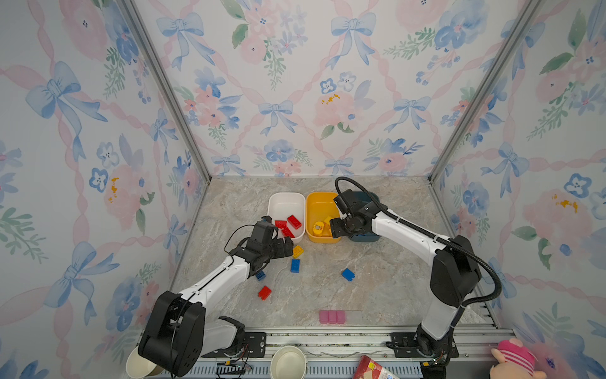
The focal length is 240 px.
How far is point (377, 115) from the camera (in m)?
1.008
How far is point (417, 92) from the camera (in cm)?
92.7
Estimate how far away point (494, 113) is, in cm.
87.4
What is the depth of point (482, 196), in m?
0.929
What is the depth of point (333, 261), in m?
0.941
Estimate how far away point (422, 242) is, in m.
0.519
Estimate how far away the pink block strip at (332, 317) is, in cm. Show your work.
True span ≈ 9.1 cm
Edges: (319, 317), (345, 317)
Span in pixels = 345 − 319 = 26 px
Depth = focal length × true span ÷ span in pixels = 240 × 9.1 ÷ 26 = 84.0 cm
